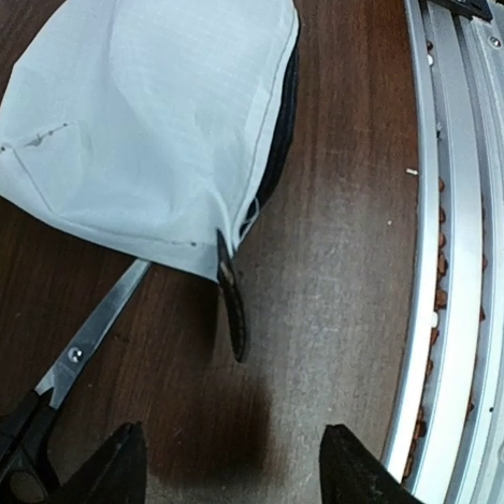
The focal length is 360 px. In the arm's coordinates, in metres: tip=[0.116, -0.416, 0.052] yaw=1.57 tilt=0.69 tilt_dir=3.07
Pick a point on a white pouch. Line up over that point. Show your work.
White pouch: at (138, 116)
Spot straight below the gripper: (227, 419)
Error right in the image ≈ -0.033 m
Error up in the image ≈ 0.101 m
Image right, in the arm's axes = (cos(yaw), sin(yaw)) = (cos(1.57), sin(1.57)) = (0.001, 1.000)
Image up, in the arm's axes = (-sin(yaw), cos(yaw)) = (-1.000, 0.001)
Move = error right * image right + error up * image up = -0.033 * (0.001, 1.000) + 0.101 * (-1.000, 0.001) = (-0.101, -0.033) m
New position = tip + move = (0.116, -0.416) + (-0.101, -0.033) = (0.015, -0.449) m
Length of the move = sqrt((-0.101)^2 + (-0.033)^2) = 0.106 m
Lined up before moving (within 0.02 m)? 0.106 >= 0.02, so no
